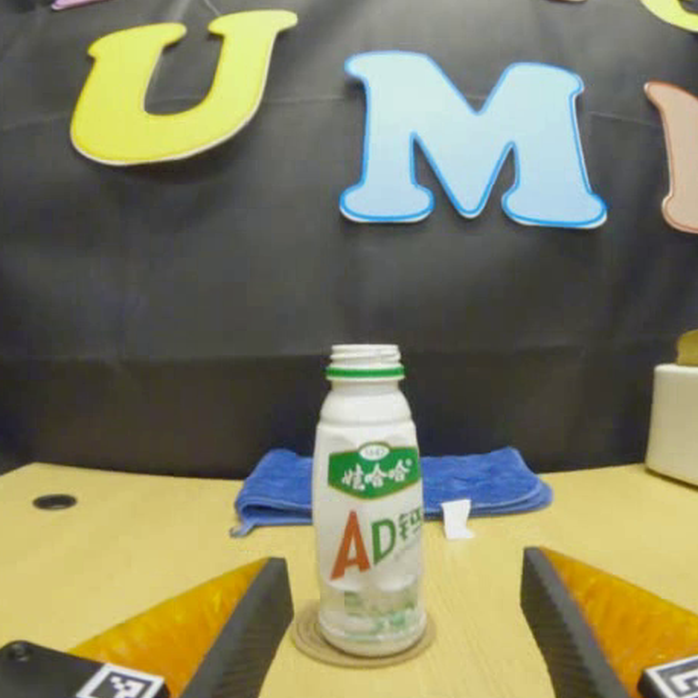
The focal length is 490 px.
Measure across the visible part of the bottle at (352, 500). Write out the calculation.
True size ≈ 5.9 cm
Edge pixels: (311, 502), (422, 497)
Size in the image = sqrt((422 - 311)^2 + (502 - 497)^2) = 111 px
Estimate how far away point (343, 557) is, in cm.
24.1
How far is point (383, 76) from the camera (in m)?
0.607
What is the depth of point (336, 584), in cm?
24.6
